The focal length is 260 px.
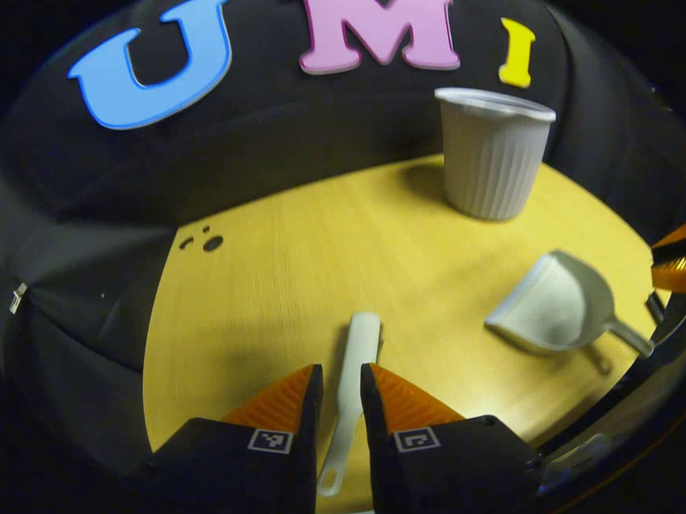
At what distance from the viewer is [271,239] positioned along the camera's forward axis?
1.663ft

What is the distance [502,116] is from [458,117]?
76 mm

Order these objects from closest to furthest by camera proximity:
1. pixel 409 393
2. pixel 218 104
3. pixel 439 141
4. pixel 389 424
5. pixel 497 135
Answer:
1. pixel 389 424
2. pixel 409 393
3. pixel 497 135
4. pixel 218 104
5. pixel 439 141

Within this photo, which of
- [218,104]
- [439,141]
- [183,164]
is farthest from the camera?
[439,141]

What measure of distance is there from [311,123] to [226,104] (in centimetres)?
18.9

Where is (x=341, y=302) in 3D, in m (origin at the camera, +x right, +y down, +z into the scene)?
(-0.002, 0.079, 0.376)

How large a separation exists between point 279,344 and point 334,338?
8.1cm

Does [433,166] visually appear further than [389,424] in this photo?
Yes

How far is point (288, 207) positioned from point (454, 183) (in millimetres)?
379

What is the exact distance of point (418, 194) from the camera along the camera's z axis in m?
0.54

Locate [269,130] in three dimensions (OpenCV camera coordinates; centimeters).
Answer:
(-15.2, -30.2, 45.0)

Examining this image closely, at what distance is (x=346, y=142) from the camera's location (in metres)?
0.53

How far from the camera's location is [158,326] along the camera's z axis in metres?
0.38

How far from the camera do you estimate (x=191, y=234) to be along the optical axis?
58.6 cm

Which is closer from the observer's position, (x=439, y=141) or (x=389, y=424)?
(x=389, y=424)

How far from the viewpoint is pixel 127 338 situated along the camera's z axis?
39.3 centimetres

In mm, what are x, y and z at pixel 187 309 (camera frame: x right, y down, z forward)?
(-293, 115, 403)

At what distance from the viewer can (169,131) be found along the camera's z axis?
0.37m

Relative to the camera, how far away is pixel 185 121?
1.196ft

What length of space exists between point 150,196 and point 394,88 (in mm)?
639

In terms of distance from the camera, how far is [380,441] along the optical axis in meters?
0.07

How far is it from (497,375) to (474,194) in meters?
0.34

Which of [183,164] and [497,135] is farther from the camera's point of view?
[183,164]
